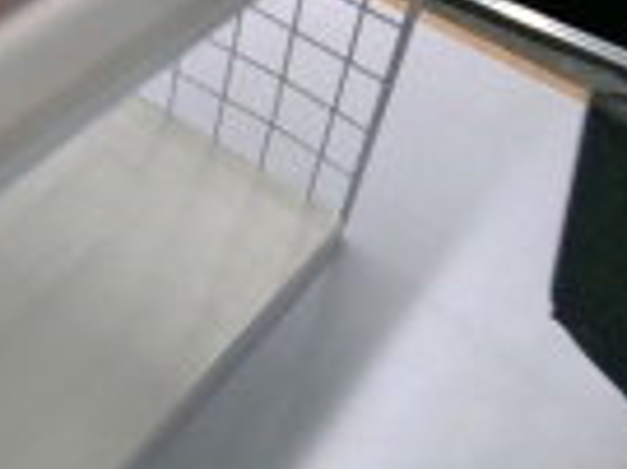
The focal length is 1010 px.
Query: Say which is nearer to the lens: the spot at [596, 169] or the spot at [53, 109].
Result: The spot at [596, 169].
Query: Work out how far the spot at [350, 262] is from the camera's viewpoint. Give it in inches.
Result: Approx. 17.4 in.
Query: From where the camera sits, does the spot at [127, 397] lie nearer than the spot at [164, 99]?
Result: Yes.
Query: Which one is closer to the lens, the spot at [164, 294] or the spot at [452, 48], in this image?
Result: The spot at [164, 294].
